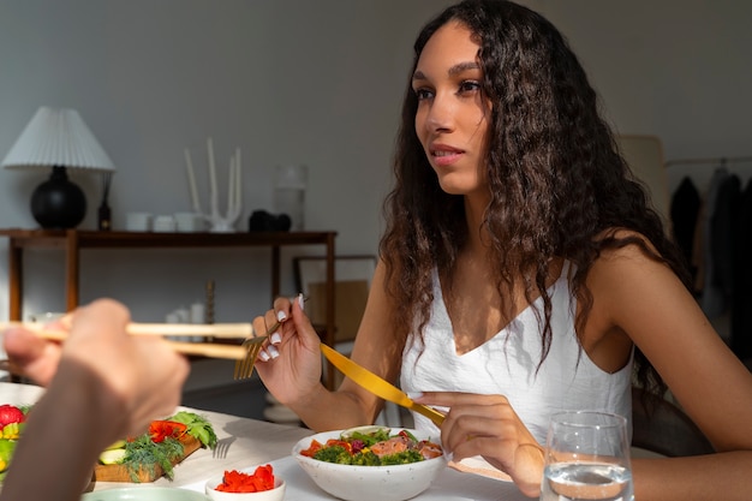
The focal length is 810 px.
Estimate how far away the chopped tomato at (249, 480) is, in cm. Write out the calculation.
Endpoints: (215, 487), (275, 478)
Real size ≈ 7.3 cm
Size in the image = √((275 − 215)² + (487 − 478)²) = 61 px
Distance = focal length × real size / size in the image = 810 × 7.3 / 61 = 96.9 cm
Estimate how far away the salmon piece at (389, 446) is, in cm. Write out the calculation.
Endpoints: (372, 452), (406, 442)
Real size ≈ 4.8 cm
Size in the image = √((406 − 372)² + (452 − 442)²) = 35 px
Distance = focal length × real size / size in the image = 810 × 4.8 / 35 = 111.1 cm
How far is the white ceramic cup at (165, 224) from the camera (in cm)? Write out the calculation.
Endpoints: (152, 223), (175, 223)
Real size ≈ 9.6 cm
Size in the image = 175 − 152 = 23 px
Distance = focal length × real size / size in the image = 810 × 9.6 / 23 = 338.1 cm
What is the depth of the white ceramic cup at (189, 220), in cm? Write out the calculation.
Endpoints: (175, 222), (204, 221)
Real size ≈ 12.4 cm
Size in the image = √((204 − 175)² + (222 − 221)²) = 29 px
Distance = focal length × real size / size in the image = 810 × 12.4 / 29 = 346.3 cm
